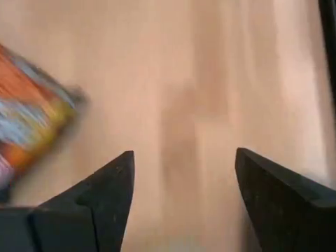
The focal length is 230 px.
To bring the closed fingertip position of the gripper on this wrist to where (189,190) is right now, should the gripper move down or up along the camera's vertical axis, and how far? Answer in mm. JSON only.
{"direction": "down", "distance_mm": 52}

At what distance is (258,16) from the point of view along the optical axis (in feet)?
1.028

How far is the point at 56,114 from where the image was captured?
0.193 metres

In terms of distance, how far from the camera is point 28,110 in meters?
0.180

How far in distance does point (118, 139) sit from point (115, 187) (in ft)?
0.514

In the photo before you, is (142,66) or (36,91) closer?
(36,91)

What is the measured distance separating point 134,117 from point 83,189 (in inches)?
6.76

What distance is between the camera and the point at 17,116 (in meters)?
0.176

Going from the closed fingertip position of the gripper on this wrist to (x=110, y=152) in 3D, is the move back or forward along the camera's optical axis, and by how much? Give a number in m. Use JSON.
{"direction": "forward", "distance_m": 0.115}

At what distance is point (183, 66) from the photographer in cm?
26.4

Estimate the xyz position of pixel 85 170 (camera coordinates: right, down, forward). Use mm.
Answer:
(-79, 42, 214)

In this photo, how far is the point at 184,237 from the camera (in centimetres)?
24.4

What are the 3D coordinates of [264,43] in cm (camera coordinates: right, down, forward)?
(13.0, -11.1, 31.2)

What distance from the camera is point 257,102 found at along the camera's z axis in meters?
0.298

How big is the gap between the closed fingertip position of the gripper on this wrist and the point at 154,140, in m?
0.135

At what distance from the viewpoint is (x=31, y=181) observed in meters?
0.197

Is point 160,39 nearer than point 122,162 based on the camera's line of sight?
No

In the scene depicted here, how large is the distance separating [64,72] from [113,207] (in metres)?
0.182

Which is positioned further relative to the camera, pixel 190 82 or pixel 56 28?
pixel 190 82

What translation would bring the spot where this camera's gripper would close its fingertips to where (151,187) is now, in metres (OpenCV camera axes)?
(-0.023, 0.045, 0.127)

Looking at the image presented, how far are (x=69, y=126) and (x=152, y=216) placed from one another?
12.3 cm

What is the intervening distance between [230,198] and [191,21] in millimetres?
216

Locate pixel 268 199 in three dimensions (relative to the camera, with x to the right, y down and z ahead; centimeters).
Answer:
(3.5, 2.6, 8.0)

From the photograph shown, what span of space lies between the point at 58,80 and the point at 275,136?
26.7 cm

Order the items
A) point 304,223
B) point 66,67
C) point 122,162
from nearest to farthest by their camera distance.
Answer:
point 304,223, point 122,162, point 66,67

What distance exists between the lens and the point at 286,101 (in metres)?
0.315

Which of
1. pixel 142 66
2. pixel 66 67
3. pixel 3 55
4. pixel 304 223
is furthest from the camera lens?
pixel 142 66
